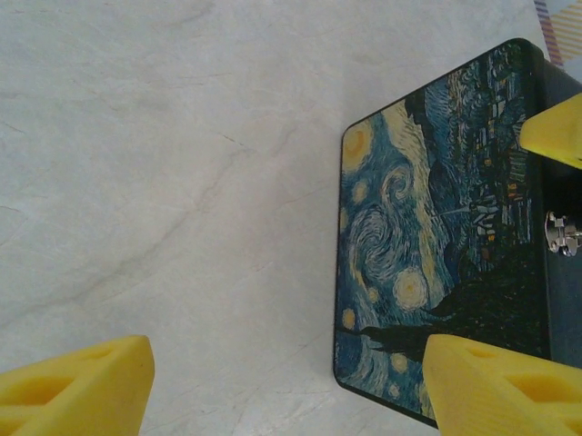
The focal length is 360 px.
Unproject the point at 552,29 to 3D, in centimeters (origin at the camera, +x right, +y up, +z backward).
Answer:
(48.1, 34.3, -63.8)

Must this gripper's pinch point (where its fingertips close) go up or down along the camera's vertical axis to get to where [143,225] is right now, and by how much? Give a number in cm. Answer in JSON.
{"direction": "up", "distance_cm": 3.0}

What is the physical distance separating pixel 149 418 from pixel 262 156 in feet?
0.728

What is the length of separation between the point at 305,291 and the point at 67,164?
21.2 cm

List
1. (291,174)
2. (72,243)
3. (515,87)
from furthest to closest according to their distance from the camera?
(291,174) → (72,243) → (515,87)

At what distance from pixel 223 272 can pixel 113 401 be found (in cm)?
21.6

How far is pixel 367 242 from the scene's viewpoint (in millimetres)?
303

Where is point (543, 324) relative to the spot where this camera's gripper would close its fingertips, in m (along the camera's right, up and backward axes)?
(0.127, -0.017, -0.082)

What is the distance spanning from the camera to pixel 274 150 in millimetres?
325

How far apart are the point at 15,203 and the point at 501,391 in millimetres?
277

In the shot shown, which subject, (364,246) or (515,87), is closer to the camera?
(515,87)

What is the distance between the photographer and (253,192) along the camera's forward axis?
310 mm

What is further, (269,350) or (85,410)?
(269,350)

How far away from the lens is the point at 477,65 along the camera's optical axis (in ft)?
0.819

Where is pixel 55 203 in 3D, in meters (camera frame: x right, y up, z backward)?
(-0.157, 0.011, -0.242)

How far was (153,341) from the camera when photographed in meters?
0.258

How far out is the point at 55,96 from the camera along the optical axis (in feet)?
0.823

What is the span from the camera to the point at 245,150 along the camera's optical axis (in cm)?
31.2

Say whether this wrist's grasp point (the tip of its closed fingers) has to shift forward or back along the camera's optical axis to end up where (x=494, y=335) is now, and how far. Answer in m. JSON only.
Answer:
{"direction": "forward", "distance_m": 0.100}

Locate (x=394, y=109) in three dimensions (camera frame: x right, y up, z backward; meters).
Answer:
(0.097, 0.098, -0.318)

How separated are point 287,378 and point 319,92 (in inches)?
10.64

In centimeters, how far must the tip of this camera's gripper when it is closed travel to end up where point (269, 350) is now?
21.8

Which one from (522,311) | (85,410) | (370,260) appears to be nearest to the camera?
(85,410)

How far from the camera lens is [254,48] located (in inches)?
13.00

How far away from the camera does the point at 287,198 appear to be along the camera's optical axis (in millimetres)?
324

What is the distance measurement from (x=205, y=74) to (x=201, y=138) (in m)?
0.059

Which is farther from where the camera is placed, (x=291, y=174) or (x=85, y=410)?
(x=291, y=174)
